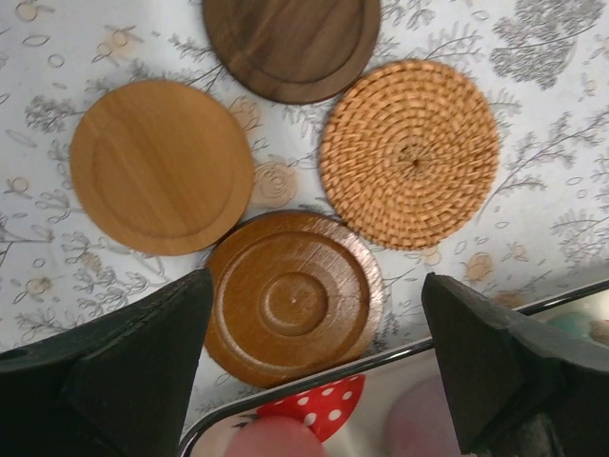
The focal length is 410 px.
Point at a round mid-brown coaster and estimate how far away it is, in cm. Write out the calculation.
Position in the image: (408, 143)
Edge pixels: (343, 219), (475, 88)
Size in pixels = sqrt((475 - 343)^2 + (219 - 88)^2) = 186 px
True size ≈ 10.6 cm
Depth = focal length * true size / size in pixels = 410 * 10.6 / 186 = 23.4 cm
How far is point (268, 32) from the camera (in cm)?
20.3
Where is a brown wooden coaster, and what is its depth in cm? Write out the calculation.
Position in the image: (162, 162)
Edge pixels: (73, 138), (248, 196)
Size in pixels = sqrt((248 - 73)^2 + (196 - 138)^2) = 184 px
True size ≈ 8.9 cm
Depth = focal length * true size / size in pixels = 410 * 8.9 / 184 = 19.8 cm
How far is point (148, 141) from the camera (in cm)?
20.5
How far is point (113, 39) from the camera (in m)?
0.197
